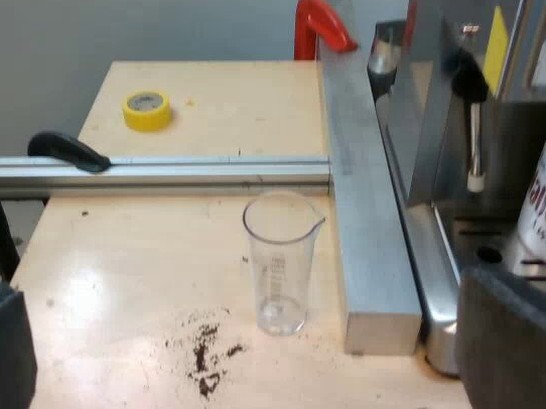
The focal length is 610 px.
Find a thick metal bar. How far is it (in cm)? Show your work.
Location: (0, 177)
Endpoints: (127, 158), (128, 195)
Span in pixels = √((128 - 127)² + (195 - 158)²) = 37 px
True span ≈ 3.9 cm
Distance from the camera = focal length × true span / span in pixels = 610 × 3.9 / 37 = 64.3 cm
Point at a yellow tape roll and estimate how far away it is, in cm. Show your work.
Location: (146, 109)
Endpoints: (123, 111), (170, 111)
Span in pixels = 170 - 123 = 47 px
True span ≈ 5.4 cm
Distance from the camera = focal length × true span / span in pixels = 610 × 5.4 / 47 = 70.1 cm
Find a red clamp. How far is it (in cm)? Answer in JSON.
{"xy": [316, 18], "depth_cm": 74.6}
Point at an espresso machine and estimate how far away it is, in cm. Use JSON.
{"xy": [461, 111], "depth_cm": 45.3}
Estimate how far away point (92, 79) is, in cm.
112.7
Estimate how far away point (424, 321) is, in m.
0.44
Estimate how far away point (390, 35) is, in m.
0.66
